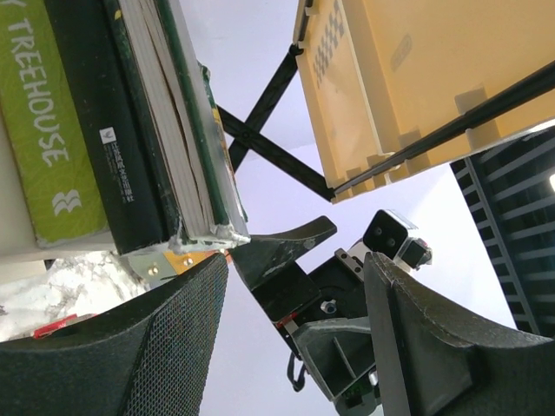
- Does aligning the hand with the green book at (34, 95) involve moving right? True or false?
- False.
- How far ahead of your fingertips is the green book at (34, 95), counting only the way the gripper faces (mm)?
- 20 millimetres.
